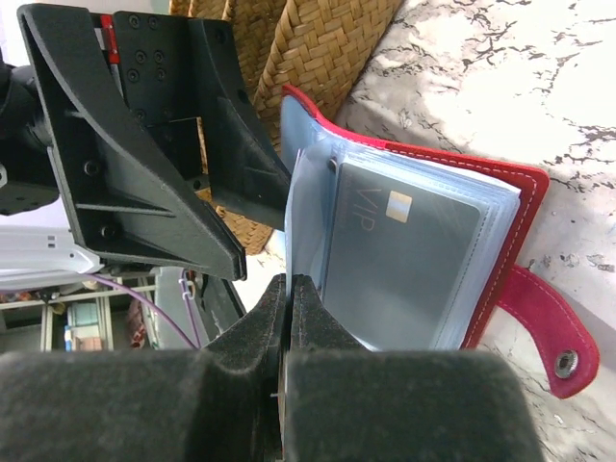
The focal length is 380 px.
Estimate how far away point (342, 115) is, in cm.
25.2
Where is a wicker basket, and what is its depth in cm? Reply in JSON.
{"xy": [313, 45], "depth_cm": 19.7}
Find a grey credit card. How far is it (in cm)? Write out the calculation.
Pixel: (402, 238)
Endpoints: (329, 245), (457, 286)
Apparent size = sqrt((457 - 329)**2 + (286 - 245)**2) = 134 px
Actual size ~ 5.5 cm
Distance from the camera = focal length * actual size / apparent size = 380 * 5.5 / 134 = 15.6 cm
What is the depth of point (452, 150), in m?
0.18
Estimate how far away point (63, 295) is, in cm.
248.9
